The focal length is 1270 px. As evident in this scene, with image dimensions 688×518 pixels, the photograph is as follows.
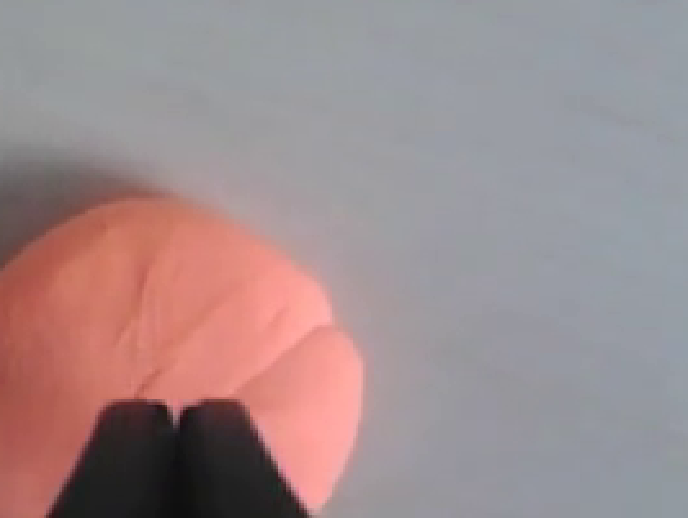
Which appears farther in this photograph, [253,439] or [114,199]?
[114,199]

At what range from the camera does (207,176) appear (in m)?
0.16

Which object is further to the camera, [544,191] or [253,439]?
[544,191]

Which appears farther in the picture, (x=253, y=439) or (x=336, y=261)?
(x=336, y=261)

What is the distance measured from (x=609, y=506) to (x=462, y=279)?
3.6 cm

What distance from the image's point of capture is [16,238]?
0.15 meters

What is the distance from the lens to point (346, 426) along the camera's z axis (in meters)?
0.16

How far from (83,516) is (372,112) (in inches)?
2.99

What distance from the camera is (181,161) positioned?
0.15m

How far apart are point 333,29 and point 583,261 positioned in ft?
0.14

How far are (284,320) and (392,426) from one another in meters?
0.03

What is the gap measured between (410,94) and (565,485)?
0.06 metres

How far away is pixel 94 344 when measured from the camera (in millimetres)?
145

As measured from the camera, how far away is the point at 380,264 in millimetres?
161

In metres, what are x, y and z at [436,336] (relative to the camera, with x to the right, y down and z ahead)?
(0.011, 0.010, 0.165)

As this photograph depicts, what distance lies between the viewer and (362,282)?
0.531 ft

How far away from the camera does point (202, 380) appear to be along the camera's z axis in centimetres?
14.6

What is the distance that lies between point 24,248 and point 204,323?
0.089 ft

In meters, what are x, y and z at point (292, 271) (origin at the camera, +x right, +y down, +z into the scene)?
(-0.006, 0.002, 0.152)

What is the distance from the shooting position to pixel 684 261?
0.17 meters

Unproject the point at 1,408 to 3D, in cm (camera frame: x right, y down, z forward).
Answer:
(-4.0, 1.7, 14.6)
